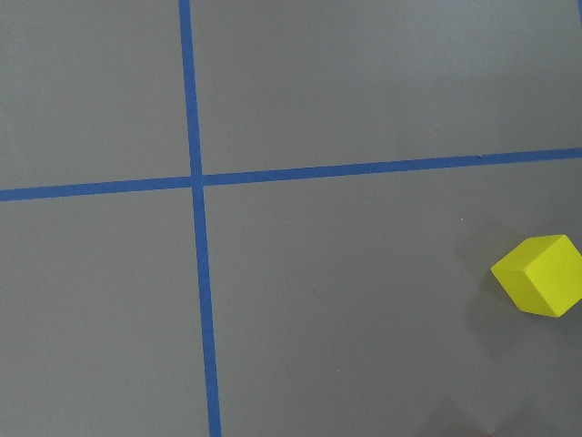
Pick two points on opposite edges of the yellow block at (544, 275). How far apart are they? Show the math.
Physical size: about 7.0 cm
Endpoints: (520, 243), (569, 308)
Size in pixels = sqrt((569 - 520)^2 + (308 - 243)^2) = 81 px
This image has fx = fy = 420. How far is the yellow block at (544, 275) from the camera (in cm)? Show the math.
Distance = focal length * physical size / size in pixels = 420 * 7.0 / 81 = 36.3 cm
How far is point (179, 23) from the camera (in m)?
0.39
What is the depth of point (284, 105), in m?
0.39
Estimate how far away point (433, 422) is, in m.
0.38
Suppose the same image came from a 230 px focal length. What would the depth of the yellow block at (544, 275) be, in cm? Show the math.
Distance = focal length * physical size / size in pixels = 230 * 7.0 / 81 = 19.9 cm
